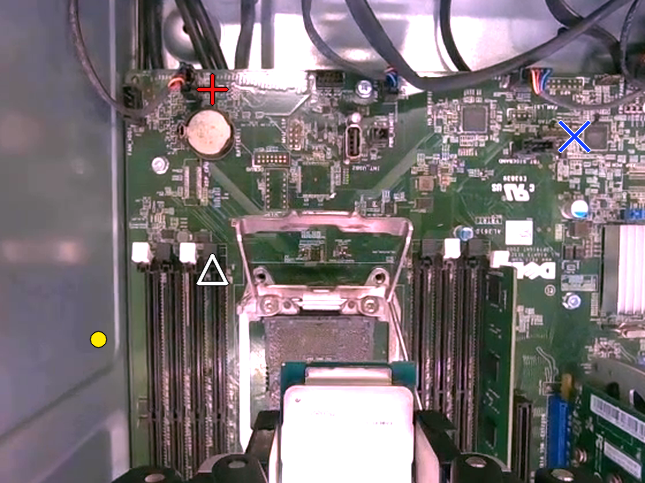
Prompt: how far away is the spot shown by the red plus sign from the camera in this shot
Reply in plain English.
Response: Somewhere near 8.4in.

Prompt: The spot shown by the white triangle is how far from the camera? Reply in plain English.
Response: About 8.0in.

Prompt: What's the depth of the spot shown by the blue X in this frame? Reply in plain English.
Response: 8.5in, roughly.

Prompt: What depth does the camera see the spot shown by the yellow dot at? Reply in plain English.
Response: 7.5in from the camera.

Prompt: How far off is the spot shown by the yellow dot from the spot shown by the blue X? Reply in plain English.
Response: The distance is about 9.2in.

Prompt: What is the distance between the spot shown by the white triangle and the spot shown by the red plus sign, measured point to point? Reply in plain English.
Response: I get 3.3in.

